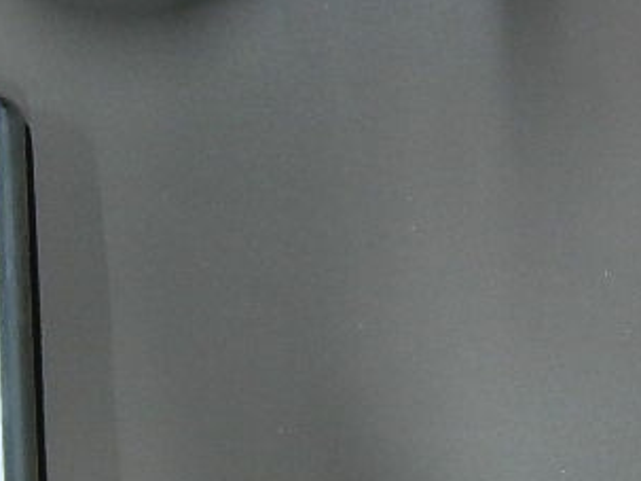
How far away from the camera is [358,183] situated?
0.392 metres

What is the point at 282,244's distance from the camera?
0.395m

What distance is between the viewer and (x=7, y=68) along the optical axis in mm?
412

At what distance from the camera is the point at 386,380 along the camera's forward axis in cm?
38.8

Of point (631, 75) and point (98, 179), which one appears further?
point (98, 179)

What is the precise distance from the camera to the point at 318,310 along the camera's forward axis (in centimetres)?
39.3

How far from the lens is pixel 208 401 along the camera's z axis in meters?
0.397

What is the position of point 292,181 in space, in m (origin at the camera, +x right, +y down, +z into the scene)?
(-0.011, -0.024, 0.396)

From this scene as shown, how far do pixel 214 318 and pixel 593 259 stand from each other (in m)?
0.153

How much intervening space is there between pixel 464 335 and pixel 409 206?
5.6 centimetres

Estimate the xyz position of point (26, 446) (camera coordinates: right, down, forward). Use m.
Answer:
(-0.116, 0.081, 0.390)

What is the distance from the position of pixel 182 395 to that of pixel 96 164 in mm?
100

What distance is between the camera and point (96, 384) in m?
0.403

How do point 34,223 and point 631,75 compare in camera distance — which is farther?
point 34,223

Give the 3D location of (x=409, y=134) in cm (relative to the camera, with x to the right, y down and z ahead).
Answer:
(3.5, -4.2, 39.0)

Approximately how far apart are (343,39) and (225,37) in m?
0.048

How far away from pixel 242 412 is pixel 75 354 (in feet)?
0.238

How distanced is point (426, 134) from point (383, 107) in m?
0.020

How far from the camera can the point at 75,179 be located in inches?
16.02

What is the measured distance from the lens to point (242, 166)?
39.8cm
